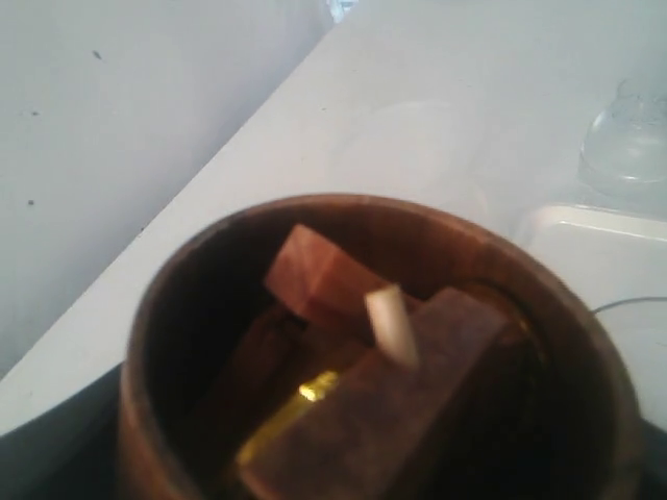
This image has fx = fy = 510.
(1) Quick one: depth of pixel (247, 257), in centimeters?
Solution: About 10.5 cm.
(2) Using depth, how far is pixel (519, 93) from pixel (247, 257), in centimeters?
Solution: About 52.8 cm.
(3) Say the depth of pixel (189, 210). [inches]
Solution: About 23.8 in.
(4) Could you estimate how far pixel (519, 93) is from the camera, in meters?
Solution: About 0.560 m.
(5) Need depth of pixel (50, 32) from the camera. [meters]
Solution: About 0.512 m.
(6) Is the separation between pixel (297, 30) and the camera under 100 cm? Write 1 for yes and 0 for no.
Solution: 1
